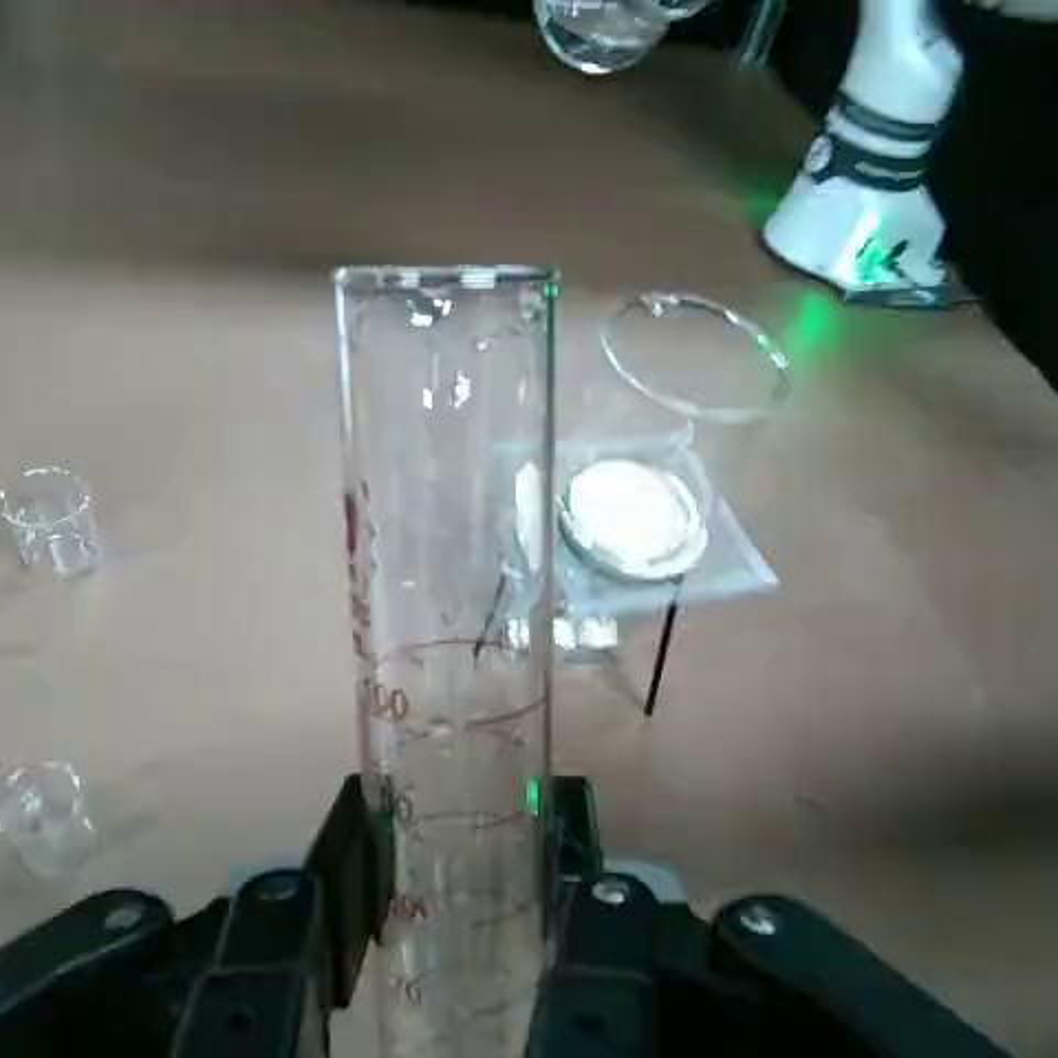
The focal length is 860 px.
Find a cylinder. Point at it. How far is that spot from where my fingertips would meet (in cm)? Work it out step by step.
Where the fingertips would meet: pixel (470, 819), depth ~ 15.6 cm
Cylinder: pixel (446, 347), depth ~ 11.5 cm
Ahead = object depth - fingertip depth = 11.5 - 15.6 = -4.1 cm
Right of the fingertips ~ -0.1 cm
Down from the fingertips ~ -7.7 cm
Straight-line distance = sqrt(ahead**2 + right**2 + down**2) = sqrt((-4.1)**2 + (-0.1)**2 + (-7.7)**2) = 8.7 cm
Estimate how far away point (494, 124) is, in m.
1.10
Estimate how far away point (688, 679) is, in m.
0.58
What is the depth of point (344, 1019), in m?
0.41
